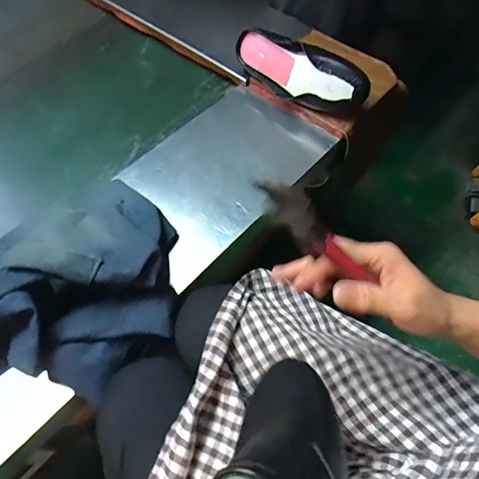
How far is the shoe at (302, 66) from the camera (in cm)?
70.0
